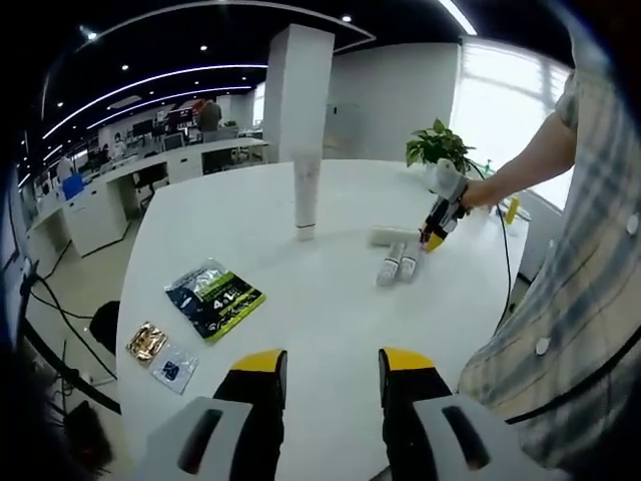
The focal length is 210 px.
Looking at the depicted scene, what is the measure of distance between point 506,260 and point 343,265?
504mm

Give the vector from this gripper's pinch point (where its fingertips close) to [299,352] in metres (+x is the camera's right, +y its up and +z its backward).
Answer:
(-0.034, -0.069, -0.113)

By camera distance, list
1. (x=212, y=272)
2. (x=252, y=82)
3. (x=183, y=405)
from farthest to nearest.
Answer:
1. (x=252, y=82)
2. (x=212, y=272)
3. (x=183, y=405)

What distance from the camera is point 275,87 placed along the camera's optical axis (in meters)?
2.098

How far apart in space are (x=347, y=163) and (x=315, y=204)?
2.916 ft

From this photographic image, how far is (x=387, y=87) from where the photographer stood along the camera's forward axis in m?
2.282

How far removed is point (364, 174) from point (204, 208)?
739 millimetres

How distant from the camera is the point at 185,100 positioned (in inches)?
140.17

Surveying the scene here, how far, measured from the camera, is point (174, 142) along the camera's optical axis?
2590 mm

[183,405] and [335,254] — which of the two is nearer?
[183,405]

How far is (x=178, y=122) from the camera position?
299.1 centimetres

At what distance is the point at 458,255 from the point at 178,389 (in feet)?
1.954

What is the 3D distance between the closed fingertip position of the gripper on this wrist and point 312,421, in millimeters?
129

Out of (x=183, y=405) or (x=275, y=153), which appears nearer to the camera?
(x=183, y=405)

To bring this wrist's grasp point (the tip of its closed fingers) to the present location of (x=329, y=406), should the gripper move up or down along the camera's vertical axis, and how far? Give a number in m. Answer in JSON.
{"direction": "down", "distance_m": 0.111}

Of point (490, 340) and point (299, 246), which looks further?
point (299, 246)

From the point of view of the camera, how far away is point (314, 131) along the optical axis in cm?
261.3

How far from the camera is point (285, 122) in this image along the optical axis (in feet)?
7.610

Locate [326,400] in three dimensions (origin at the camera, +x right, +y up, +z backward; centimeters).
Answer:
(-0.4, -15.7, -18.8)

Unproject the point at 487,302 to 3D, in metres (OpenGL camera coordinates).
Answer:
(0.310, -0.095, -0.326)

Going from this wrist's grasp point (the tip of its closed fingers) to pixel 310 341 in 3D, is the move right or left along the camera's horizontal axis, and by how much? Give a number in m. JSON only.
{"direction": "left", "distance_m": 0.022}

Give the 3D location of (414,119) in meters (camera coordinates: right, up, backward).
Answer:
(1.104, 1.762, -2.222)

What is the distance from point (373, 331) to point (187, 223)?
1.670 feet

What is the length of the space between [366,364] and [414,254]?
0.779 ft

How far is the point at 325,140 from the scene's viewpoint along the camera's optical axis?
356.3 centimetres

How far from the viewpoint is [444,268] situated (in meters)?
0.406

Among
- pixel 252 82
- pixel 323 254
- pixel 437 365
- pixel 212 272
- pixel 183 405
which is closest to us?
pixel 183 405
